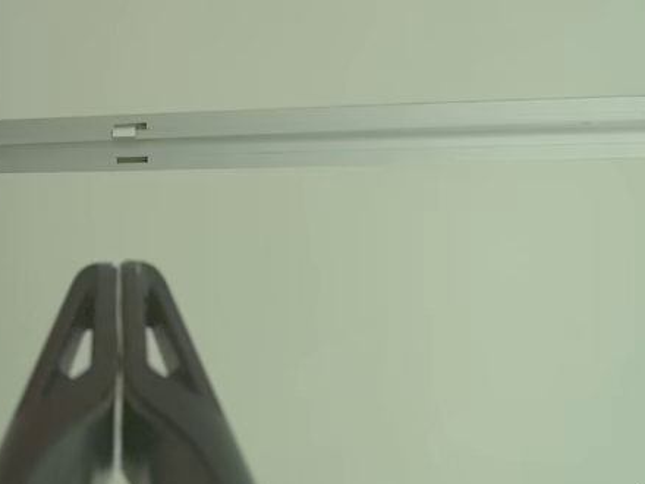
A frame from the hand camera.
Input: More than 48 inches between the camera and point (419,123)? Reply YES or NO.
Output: NO.
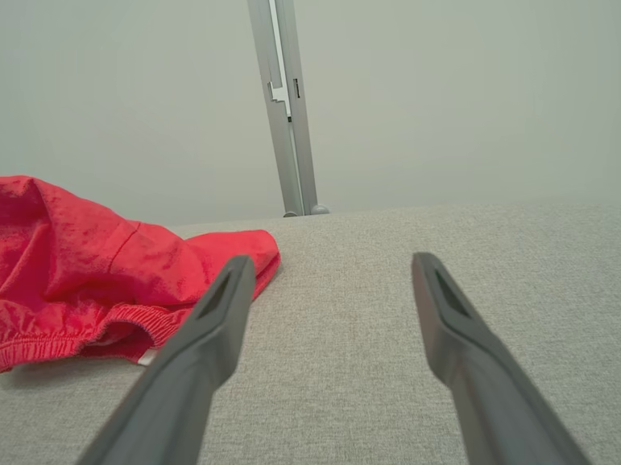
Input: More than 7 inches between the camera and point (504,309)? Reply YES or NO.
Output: YES.
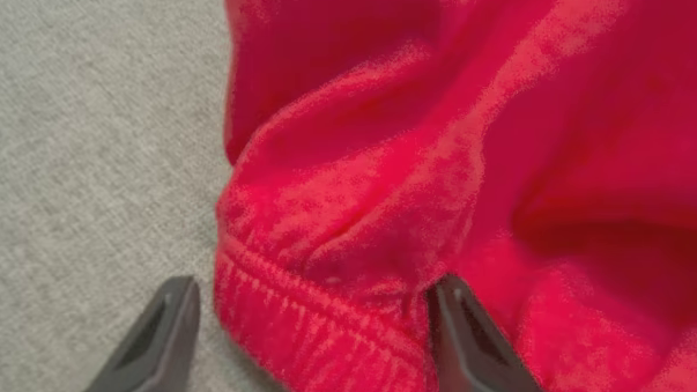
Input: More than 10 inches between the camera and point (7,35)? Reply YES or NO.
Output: NO.
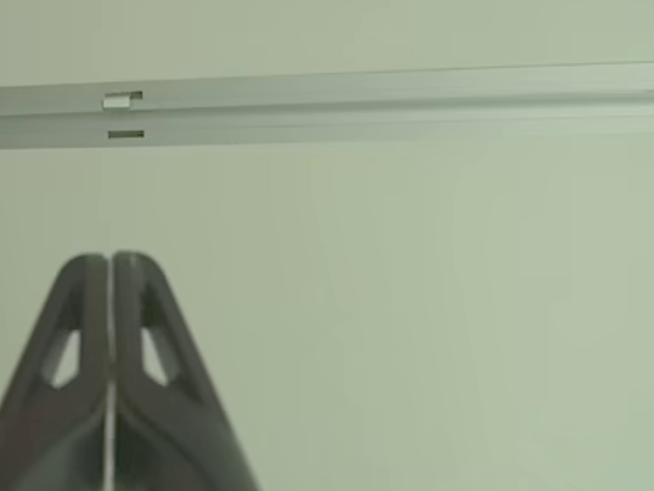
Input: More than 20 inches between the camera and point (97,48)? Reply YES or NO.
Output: YES.
